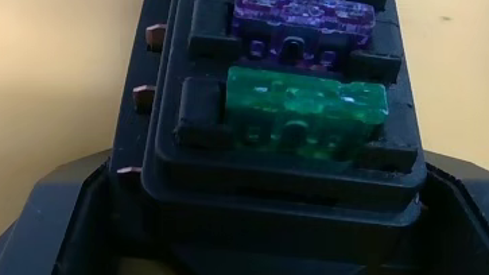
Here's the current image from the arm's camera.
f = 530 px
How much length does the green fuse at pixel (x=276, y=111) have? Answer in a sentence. That's around 2.1 centimetres.
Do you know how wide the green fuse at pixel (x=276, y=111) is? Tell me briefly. Close to 1.1 centimetres.
